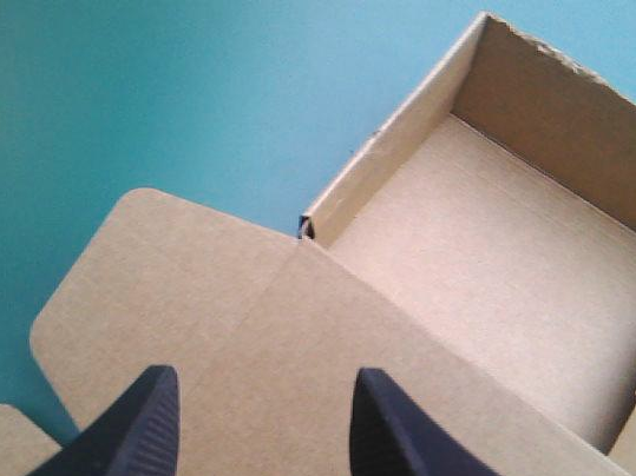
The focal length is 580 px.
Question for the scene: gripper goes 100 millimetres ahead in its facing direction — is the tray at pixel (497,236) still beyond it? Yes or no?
yes
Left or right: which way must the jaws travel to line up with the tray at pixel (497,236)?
right
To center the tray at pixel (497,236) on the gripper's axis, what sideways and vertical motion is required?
171 millimetres to the right; 64 millimetres down
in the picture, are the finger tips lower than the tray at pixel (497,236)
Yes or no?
yes
